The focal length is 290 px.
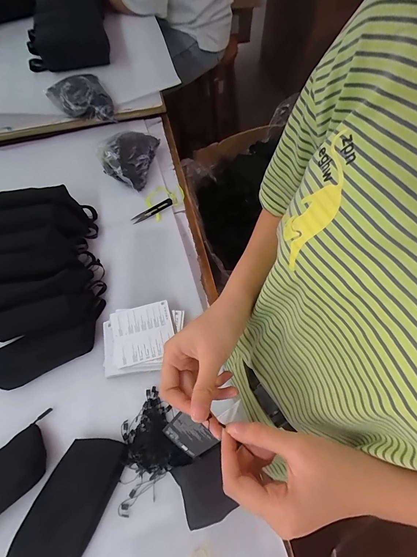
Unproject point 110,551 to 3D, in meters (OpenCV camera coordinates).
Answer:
(-0.140, 0.390, 0.415)

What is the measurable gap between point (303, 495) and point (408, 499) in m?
0.080

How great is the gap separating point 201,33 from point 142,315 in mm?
1054

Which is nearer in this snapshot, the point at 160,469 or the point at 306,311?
the point at 306,311

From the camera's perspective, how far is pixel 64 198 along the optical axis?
0.609 meters

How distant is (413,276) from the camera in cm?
17.6

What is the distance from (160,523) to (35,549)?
169mm

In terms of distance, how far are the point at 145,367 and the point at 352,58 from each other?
0.477 meters

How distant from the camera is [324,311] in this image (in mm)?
229

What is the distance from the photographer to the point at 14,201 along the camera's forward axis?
1.919 ft

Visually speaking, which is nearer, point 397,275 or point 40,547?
point 397,275

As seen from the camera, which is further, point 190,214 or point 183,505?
point 190,214

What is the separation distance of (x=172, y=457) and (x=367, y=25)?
0.530 meters

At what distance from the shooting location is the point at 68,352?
51.8cm

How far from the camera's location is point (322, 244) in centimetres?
21.6

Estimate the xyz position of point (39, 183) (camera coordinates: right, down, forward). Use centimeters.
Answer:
(-48.1, -27.0, 82.4)

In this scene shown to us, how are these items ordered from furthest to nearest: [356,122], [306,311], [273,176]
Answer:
1. [273,176]
2. [306,311]
3. [356,122]

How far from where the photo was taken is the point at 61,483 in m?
0.435

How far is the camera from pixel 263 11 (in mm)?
2094

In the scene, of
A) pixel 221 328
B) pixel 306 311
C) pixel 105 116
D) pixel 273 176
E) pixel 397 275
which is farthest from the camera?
pixel 105 116

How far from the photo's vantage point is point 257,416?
350mm

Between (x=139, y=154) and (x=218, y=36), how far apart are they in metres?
0.731

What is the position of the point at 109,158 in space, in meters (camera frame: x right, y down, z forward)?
(-0.219, -0.264, 0.641)
